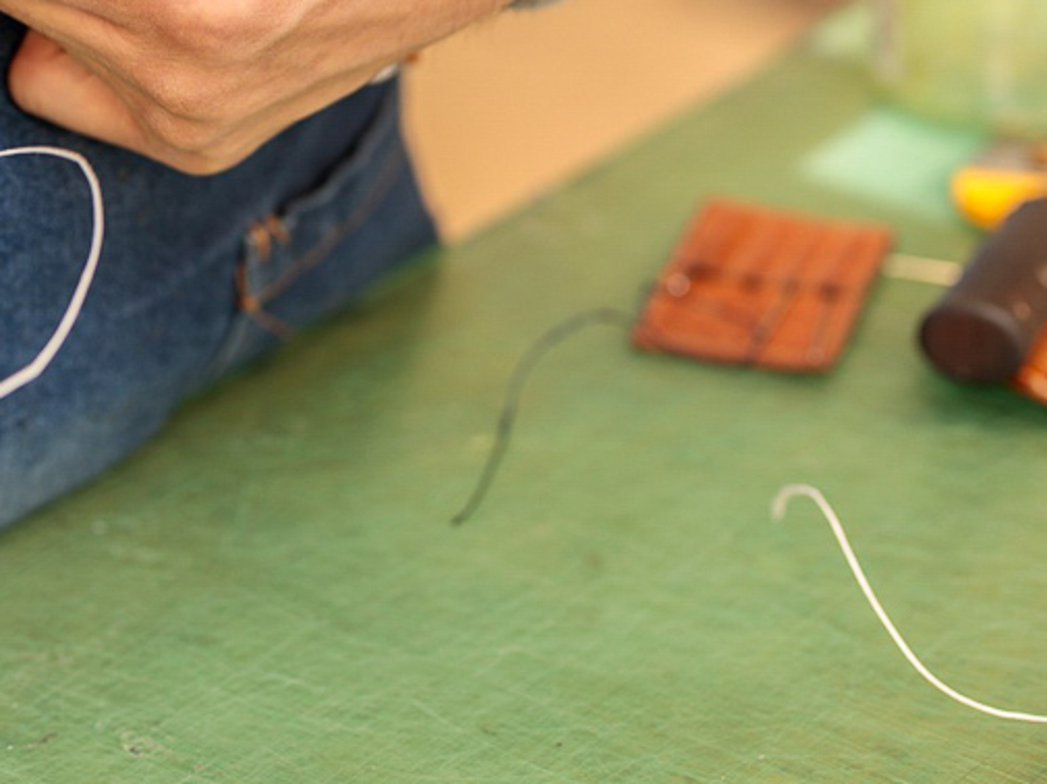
**Say the depth of the loose thread on table at (515,393).
a: 549 millimetres b: 831 millimetres c: 362 millimetres**
b

